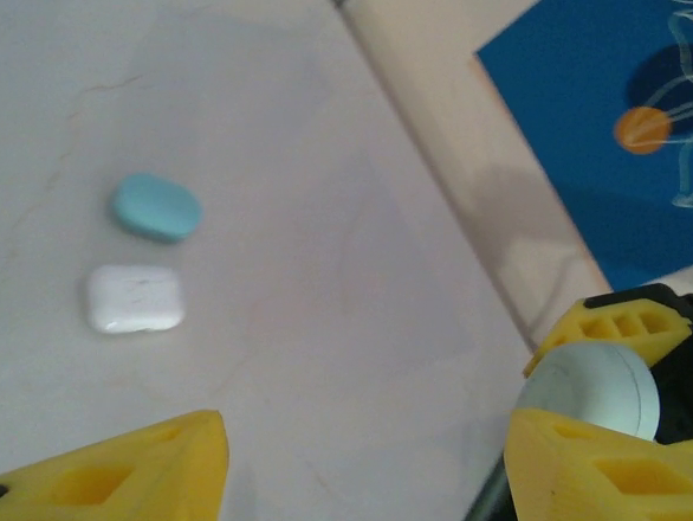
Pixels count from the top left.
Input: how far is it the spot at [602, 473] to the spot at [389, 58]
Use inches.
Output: My estimate is 31.8 in.
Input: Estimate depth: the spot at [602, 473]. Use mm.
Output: 68 mm or so.
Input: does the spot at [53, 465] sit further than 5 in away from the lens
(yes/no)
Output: no
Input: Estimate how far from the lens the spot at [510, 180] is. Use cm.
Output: The camera is 71.1 cm from the spot at [510, 180].
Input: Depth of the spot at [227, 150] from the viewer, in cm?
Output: 43.3 cm, roughly.
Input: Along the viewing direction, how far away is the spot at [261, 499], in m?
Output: 0.314 m, roughly.
